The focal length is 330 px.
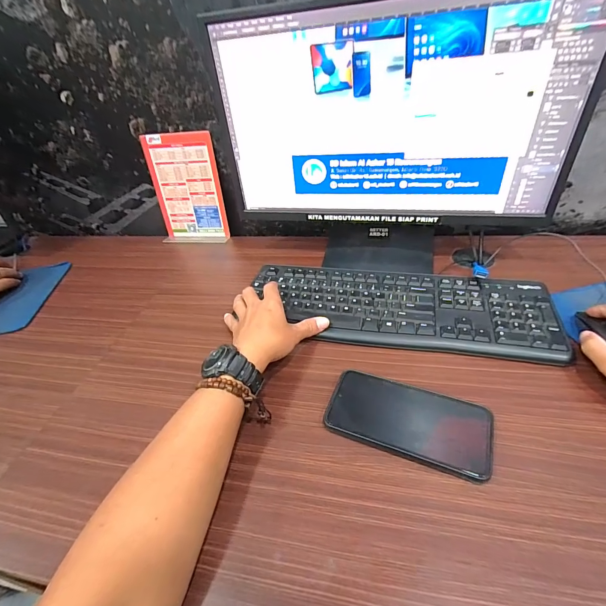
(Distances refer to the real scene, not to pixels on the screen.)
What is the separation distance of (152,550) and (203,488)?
52 millimetres

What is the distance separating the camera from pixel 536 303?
0.445 m

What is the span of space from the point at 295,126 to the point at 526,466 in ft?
1.681

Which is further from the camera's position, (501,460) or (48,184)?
(48,184)

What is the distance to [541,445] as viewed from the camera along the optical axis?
1.045ft

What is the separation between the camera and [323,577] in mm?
263

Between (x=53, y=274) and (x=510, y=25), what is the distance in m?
0.843

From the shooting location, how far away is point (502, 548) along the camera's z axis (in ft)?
0.870

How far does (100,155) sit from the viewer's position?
71.3 centimetres

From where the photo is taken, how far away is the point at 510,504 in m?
0.288

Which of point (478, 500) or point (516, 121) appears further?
point (516, 121)

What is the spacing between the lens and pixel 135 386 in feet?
1.450

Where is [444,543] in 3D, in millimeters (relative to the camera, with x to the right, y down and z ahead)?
(116, 198, 272)

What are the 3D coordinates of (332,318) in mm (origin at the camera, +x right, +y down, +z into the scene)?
(42, 22, 462)

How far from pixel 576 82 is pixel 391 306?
0.343 metres

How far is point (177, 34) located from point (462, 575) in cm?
78.9

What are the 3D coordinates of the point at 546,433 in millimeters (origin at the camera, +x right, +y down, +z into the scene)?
(241, 129, 328)

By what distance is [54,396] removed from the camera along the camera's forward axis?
42.9 cm

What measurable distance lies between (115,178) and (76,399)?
0.531 metres

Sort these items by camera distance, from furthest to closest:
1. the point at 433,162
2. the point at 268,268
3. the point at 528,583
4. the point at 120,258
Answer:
the point at 120,258
the point at 268,268
the point at 433,162
the point at 528,583

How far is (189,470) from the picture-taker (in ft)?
0.893

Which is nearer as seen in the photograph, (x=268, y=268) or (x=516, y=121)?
(x=516, y=121)

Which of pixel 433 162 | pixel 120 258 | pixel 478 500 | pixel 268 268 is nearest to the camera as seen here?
pixel 478 500
